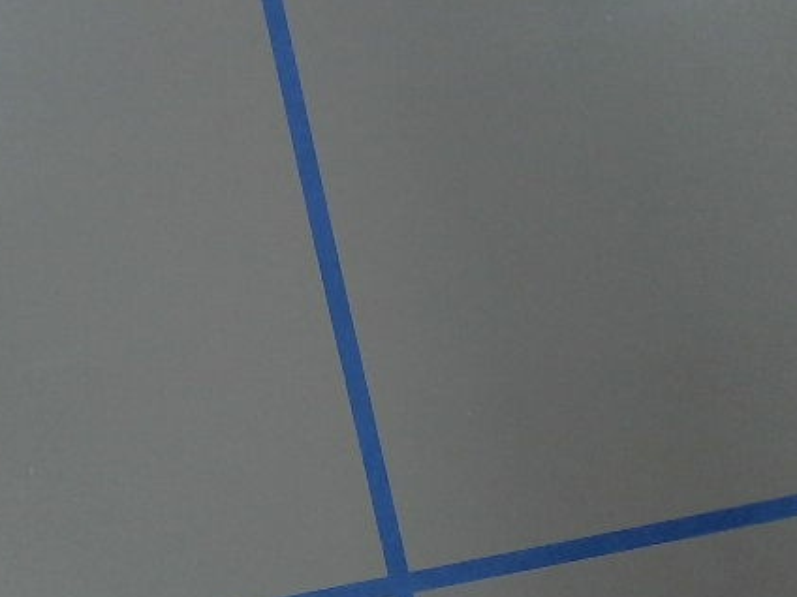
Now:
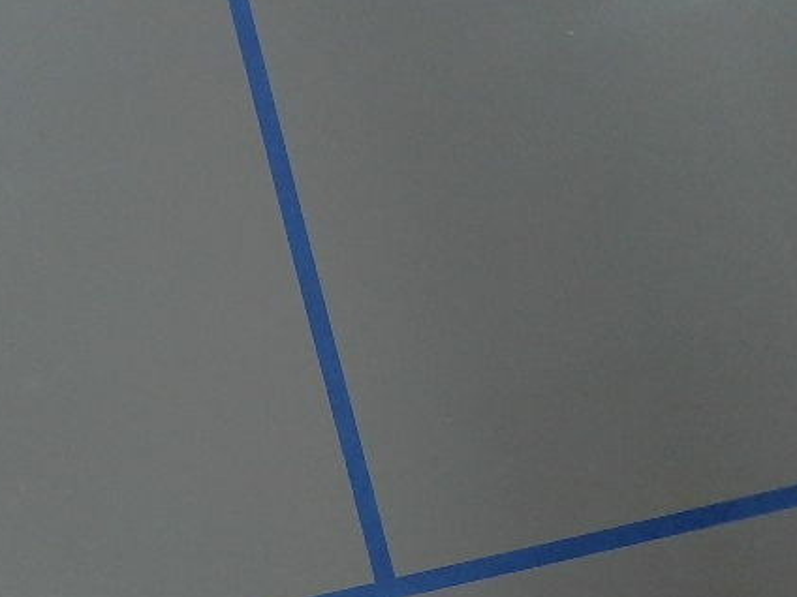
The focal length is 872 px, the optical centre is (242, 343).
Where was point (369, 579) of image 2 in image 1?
[382, 573]
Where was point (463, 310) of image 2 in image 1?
[488, 303]
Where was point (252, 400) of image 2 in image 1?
[269, 389]
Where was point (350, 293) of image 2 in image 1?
[373, 283]
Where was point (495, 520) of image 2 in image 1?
[512, 518]
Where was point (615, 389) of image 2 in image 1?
[640, 389]
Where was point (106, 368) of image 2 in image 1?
[120, 352]
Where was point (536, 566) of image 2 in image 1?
[552, 565]
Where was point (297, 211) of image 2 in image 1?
[322, 196]
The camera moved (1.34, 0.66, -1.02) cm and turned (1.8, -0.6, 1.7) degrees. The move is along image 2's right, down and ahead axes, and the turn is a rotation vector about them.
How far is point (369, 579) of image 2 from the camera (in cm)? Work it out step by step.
Match in image 1: (382, 573)
Lens distortion: small
Corrected for the turn = (382, 573) rotated by (-1.8, 0.6, -1.7) degrees = (400, 599)
Parallax in x = 400 - 369 = 31 px
Pixels from centre = 400 - 242 = 158 px
Depth = (focal length * move right - pixels from centre * move ahead) / parallax = (872 * 1.34 - 158 * (-1.02)) / 31 = (1168.48 - (-161.16)) / 31 = 1329.64 / 31 = 42.9 cm
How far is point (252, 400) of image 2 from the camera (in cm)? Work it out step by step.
Match in image 1: (269, 389)
Lens distortion: small
Corrected for the turn = (269, 389) rotated by (-1.8, 0.6, -1.7) degrees = (280, 416)
Parallax in x = 280 - 252 = 28 px
Pixels from centre = 280 - 242 = 38 px
Depth = (focal length * move right - pixels from centre * move ahead) / parallax = (872 * 1.34 - 38 * (-1.02)) / 28 = (1168.48 - (-38.76)) / 28 = 1207.24 / 28 = 43.1 cm
